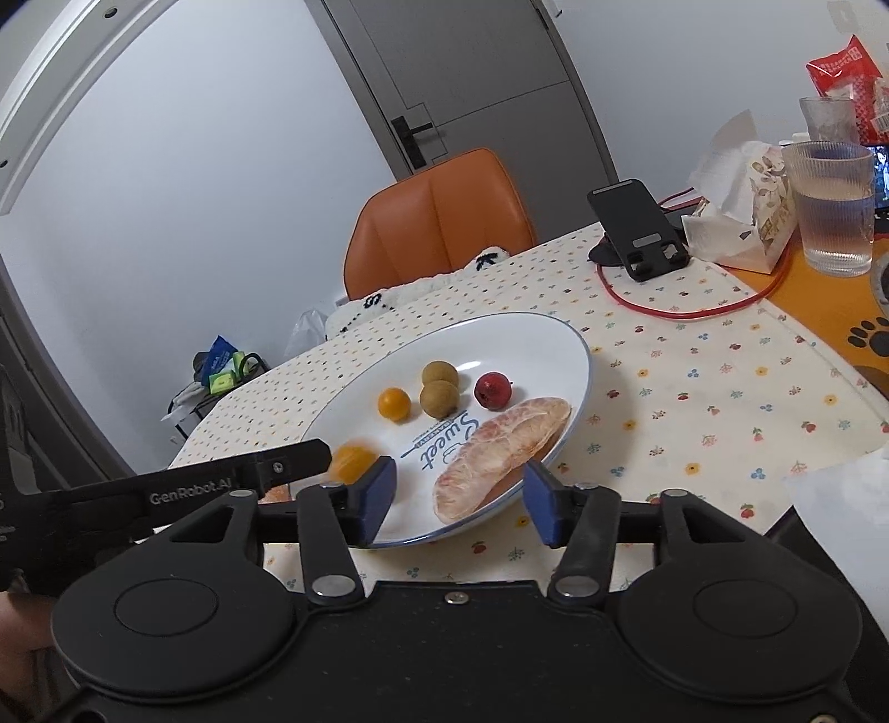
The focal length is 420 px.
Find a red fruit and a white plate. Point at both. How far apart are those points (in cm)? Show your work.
Red fruit: at (492, 387), depth ≈ 26.6 cm
White plate: at (544, 357), depth ≈ 26.8 cm
Gap across the image ≈ 4.0 cm
Depth gap = 26.8 - 26.6 = 0.2 cm
Straight-line distance = √(gap across the image² + depth gap²) = √(4.0² + 0.2²) = 4.0 cm
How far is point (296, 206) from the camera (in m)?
1.63
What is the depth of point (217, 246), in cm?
167.5
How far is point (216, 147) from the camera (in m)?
1.45
